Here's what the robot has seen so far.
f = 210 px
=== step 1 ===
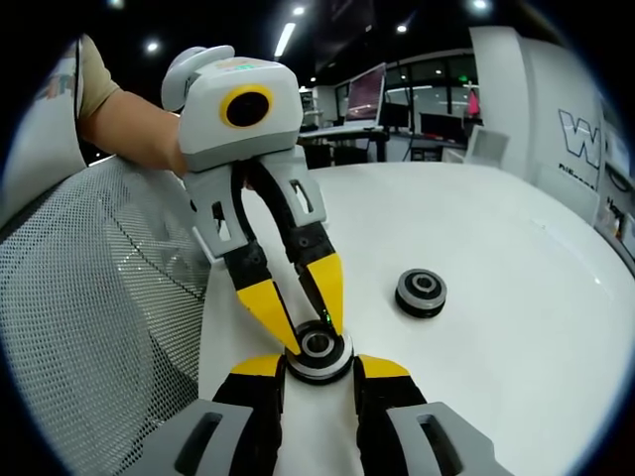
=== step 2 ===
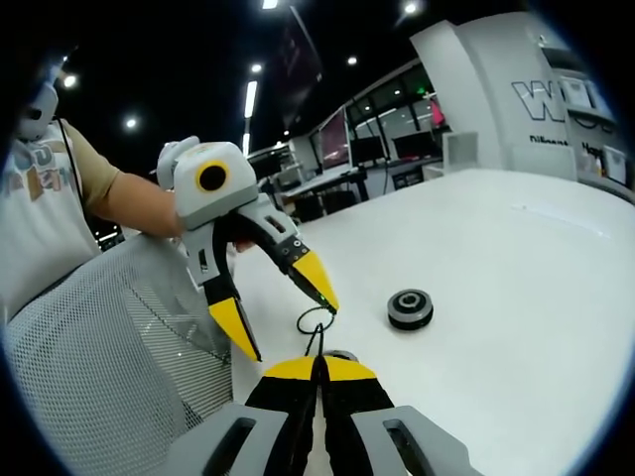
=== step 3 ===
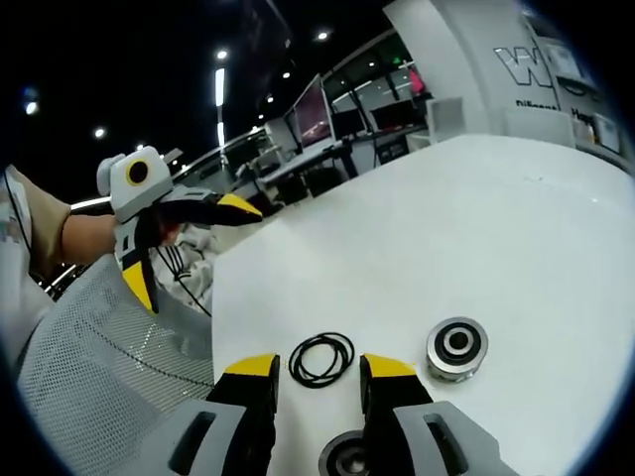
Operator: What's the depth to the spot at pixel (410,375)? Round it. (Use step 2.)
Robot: 0.13 meters.
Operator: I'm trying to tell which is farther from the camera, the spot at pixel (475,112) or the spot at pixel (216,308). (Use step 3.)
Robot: The spot at pixel (475,112).
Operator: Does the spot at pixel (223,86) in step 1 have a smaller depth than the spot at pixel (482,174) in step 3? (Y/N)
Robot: Y.
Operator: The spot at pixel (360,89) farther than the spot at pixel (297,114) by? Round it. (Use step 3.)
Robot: 2.33 meters.
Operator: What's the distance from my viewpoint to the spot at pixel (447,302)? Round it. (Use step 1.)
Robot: 0.15 meters.
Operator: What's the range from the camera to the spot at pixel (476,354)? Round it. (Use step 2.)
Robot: 0.12 meters.
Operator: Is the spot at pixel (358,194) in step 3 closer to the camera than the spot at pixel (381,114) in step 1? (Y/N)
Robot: Y.
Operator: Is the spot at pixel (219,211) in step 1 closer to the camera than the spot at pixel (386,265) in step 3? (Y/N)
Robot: Y.
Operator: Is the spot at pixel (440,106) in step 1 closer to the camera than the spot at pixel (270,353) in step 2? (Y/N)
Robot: N.
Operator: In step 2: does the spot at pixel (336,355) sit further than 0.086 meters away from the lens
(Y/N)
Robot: Y.
